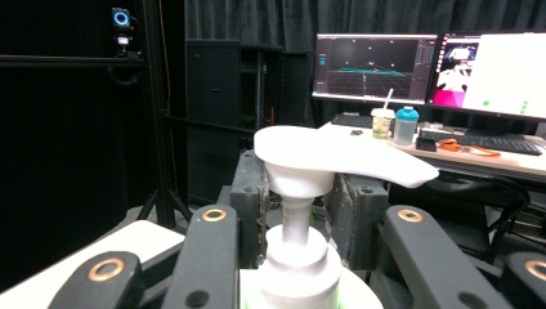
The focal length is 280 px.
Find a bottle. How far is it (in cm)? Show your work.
Pixel: (406, 113)
Edges: (403, 145), (408, 107)
Apparent size = √((408 - 403)² + (145 - 107)²) = 38 px
Actual size ≈ 16.2 cm
Depth = focal length · actual size / apparent size = 280 · 16.2 / 38 = 119.4 cm
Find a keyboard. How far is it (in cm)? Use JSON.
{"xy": [509, 143], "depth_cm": 115.4}
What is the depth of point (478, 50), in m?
1.237
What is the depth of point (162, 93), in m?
1.506
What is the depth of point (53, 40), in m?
1.129
